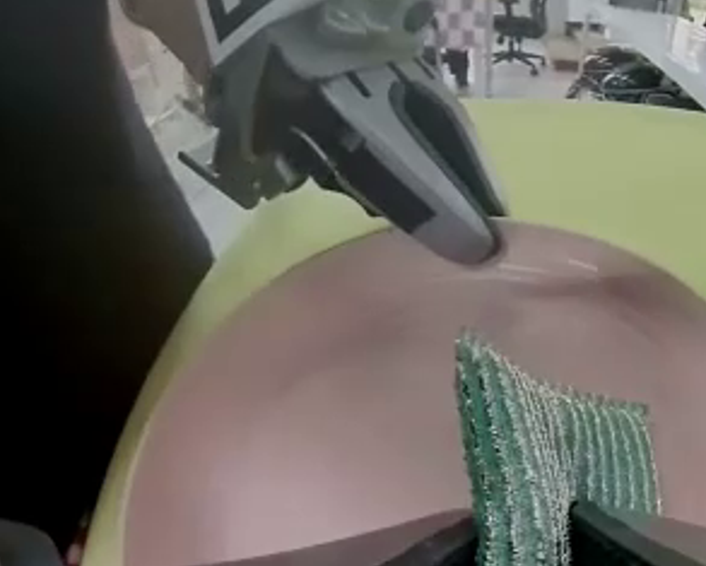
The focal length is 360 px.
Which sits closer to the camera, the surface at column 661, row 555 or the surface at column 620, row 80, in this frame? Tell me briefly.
The surface at column 661, row 555 is closest.

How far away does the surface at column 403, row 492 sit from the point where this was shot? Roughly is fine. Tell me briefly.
Its depth is about 13cm.

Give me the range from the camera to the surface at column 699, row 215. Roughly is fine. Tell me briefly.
Looks like 18cm.

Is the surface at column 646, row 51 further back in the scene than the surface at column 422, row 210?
yes

